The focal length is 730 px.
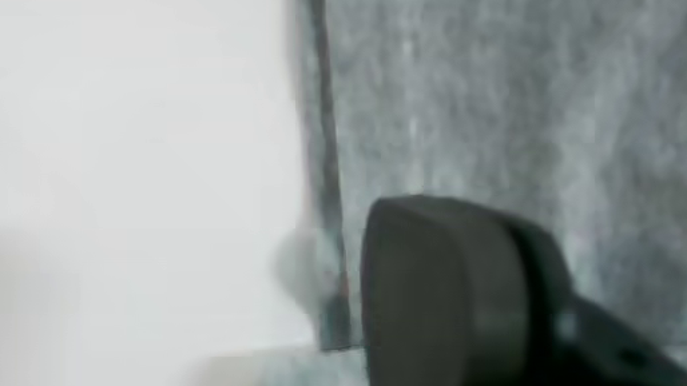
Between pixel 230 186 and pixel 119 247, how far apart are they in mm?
39

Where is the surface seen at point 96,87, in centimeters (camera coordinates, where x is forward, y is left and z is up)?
(21.4, 7.4, 3.2)

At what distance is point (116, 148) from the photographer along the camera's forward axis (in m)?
0.212

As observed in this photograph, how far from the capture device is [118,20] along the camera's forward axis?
21.4 centimetres

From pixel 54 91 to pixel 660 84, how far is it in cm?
16.3

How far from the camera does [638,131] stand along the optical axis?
197 millimetres

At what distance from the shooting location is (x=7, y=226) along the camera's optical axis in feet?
0.708

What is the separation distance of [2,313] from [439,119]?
0.144 metres

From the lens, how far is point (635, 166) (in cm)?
19.6

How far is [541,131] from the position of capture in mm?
196

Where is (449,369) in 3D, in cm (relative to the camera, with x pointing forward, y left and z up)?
(8.0, -1.1, -1.9)

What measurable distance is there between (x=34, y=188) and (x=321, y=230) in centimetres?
9.2

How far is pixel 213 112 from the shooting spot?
0.685 ft

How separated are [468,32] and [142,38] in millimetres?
89

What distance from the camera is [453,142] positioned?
19.5 centimetres

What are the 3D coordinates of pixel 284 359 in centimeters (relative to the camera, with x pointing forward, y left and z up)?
(20.2, 1.7, -4.7)

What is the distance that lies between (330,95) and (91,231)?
81mm

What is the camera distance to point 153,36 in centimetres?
21.3
